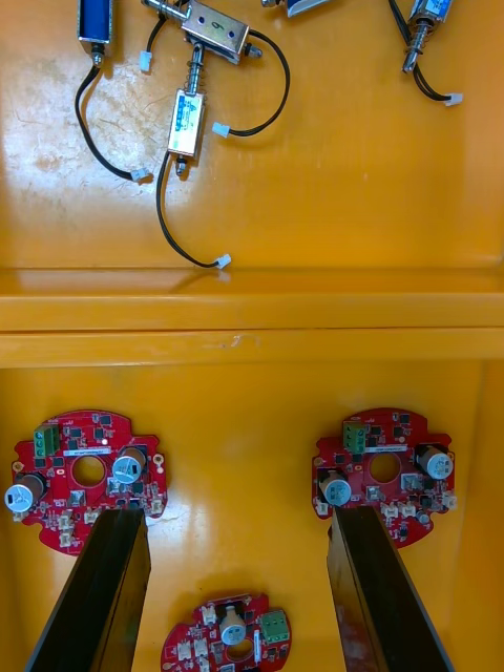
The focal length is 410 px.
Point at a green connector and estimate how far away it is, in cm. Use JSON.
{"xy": [273, 626], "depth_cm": 27.3}
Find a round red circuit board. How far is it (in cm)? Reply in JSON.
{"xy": [65, 515], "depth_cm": 24.8}
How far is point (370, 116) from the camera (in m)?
0.216
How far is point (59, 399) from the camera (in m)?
0.244
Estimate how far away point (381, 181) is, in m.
0.224
